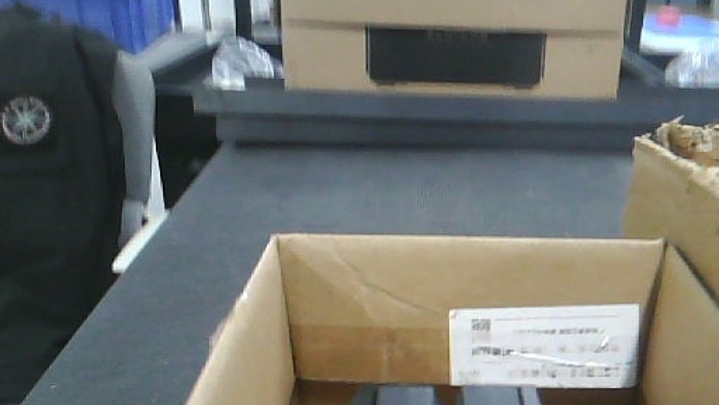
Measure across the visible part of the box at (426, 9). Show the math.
Actual size ≈ 46.2 cm
Opposite edges: (281, 7), (622, 14)
Size in the image = √((622 − 281)² + (14 − 7)²) = 341 px
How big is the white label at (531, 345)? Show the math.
Actual size ≈ 9.2 cm
Opposite edges: (450, 345), (638, 345)
Size in the image = 638 − 450 = 188 px
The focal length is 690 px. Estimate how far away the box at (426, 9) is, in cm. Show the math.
Depth = focal length × actual size ÷ size in the image = 690 × 46.2 ÷ 341 = 93.5 cm
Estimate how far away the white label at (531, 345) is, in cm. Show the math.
Depth = focal length × actual size ÷ size in the image = 690 × 9.2 ÷ 188 = 33.8 cm
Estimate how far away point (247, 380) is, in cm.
27.3
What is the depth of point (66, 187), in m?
0.953
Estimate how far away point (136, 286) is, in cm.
61.0
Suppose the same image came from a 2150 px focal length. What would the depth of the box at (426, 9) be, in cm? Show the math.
Depth = focal length × actual size ÷ size in the image = 2150 × 46.2 ÷ 341 = 291.3 cm
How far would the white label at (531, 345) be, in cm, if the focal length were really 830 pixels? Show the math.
Depth = focal length × actual size ÷ size in the image = 830 × 9.2 ÷ 188 = 40.6 cm
